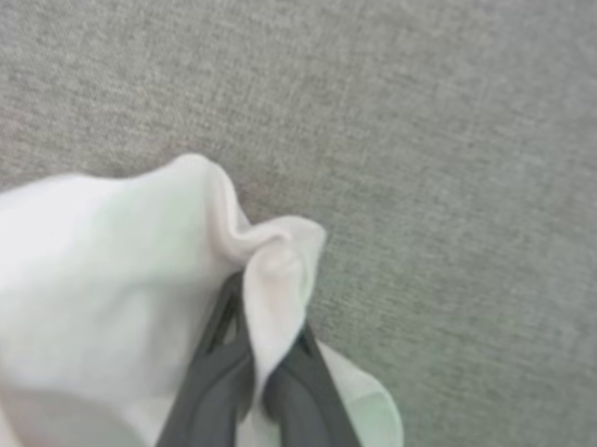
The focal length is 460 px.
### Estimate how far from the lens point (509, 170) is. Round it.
11 cm

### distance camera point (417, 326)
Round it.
11 cm

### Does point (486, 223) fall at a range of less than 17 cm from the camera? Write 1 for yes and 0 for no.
1

